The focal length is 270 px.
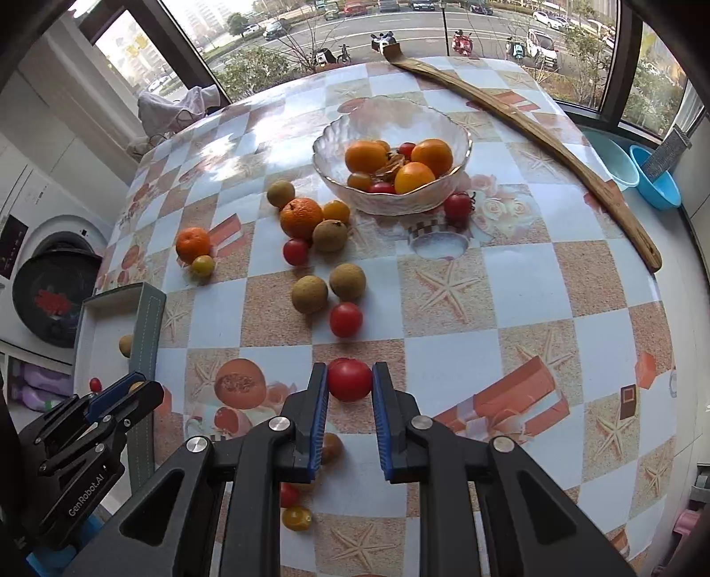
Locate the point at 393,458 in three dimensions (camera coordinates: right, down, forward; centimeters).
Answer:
(1.3, 4.6, 7.0)

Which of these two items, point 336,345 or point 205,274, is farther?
point 205,274

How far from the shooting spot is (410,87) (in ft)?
0.904

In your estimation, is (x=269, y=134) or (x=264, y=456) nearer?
(x=264, y=456)

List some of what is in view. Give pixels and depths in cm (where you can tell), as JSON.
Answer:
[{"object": "scalloped clear glass bowl", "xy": [459, 133]}, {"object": "glossy red tomato", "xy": [349, 381], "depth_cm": 11.1}]

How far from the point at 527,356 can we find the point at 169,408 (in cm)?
30.9

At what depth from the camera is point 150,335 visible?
9.06 inches

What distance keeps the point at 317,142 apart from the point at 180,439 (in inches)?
11.59

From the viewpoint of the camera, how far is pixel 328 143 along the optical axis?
21.0cm

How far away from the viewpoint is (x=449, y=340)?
17.2 cm

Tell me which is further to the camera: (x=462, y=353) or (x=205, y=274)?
(x=205, y=274)

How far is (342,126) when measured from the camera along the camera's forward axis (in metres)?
0.211

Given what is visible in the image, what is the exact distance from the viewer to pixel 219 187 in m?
0.295

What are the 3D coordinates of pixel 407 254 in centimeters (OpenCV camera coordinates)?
(4.4, -3.7, 20.0)

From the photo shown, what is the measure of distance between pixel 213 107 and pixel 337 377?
98.3cm

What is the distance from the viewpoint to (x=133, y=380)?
0.487 feet

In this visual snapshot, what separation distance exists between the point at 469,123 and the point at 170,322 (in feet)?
1.277

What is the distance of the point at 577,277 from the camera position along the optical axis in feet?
0.515
